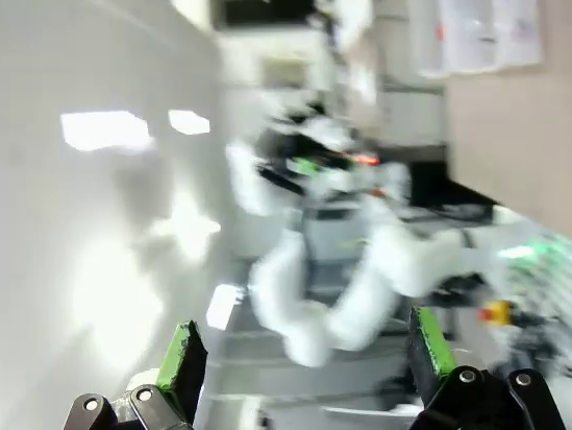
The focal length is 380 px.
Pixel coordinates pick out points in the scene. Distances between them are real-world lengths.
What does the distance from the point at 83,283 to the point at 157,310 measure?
95.3 centimetres

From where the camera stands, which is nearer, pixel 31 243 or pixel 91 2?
pixel 31 243

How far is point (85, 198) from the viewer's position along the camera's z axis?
2409 millimetres

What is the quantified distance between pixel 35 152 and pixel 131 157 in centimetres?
107.6

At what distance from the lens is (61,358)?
6.432ft

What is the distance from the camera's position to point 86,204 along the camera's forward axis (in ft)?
7.92

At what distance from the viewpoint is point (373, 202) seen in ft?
8.45

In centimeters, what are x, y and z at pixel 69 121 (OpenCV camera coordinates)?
(-149.2, -65.6, 226.5)

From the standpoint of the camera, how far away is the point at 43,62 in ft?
6.50

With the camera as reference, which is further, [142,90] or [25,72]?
[142,90]

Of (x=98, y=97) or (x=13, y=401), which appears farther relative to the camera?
(x=98, y=97)

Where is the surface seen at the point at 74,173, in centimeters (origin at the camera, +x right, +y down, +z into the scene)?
(-144.7, -29.4, 230.7)

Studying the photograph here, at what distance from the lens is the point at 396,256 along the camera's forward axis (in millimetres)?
859

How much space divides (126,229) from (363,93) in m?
2.05

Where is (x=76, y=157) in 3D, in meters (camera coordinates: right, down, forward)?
(-1.453, -0.414, 2.337)

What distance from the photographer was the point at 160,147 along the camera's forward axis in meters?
3.48

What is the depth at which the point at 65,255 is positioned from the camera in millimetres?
2151

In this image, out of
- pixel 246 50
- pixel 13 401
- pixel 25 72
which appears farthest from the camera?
pixel 246 50

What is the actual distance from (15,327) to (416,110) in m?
3.06

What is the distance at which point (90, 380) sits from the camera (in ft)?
7.10

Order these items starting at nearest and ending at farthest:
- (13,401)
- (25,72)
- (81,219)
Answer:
(13,401) < (25,72) < (81,219)

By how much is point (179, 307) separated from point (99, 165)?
1.61 m

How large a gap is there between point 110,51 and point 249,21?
10.120ft
